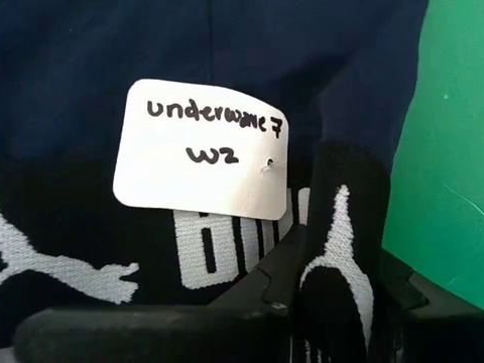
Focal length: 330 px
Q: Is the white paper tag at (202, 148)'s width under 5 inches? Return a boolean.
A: true
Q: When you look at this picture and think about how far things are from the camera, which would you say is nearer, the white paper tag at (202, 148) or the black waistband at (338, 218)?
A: The black waistband is closest.
